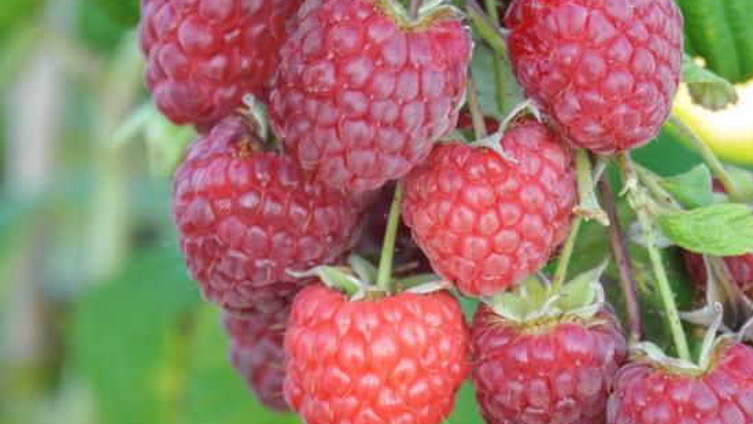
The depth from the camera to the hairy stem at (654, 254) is 23.7 cm.
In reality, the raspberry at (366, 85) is 2.0 cm wide.
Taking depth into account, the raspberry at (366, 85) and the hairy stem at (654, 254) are 3.7 cm apart.
